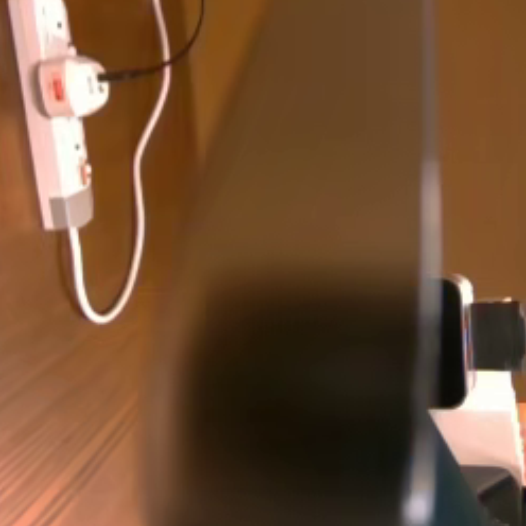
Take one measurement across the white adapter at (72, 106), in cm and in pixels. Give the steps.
Real span ≈ 6.7 cm
Opposite edges: (24, 114), (104, 102)
Span in the image = sqrt((104 - 24)^2 + (114 - 102)^2) = 81 px
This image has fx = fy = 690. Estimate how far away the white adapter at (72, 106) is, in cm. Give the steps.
Distance from the camera = focal length * real span / span in the image = 690 * 6.7 / 81 = 57.1 cm
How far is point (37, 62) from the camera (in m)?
0.572
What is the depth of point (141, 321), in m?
0.780
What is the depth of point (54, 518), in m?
0.592
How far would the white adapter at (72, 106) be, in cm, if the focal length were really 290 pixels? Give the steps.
Distance from the camera = focal length * real span / span in the image = 290 * 6.7 / 81 = 24.0 cm
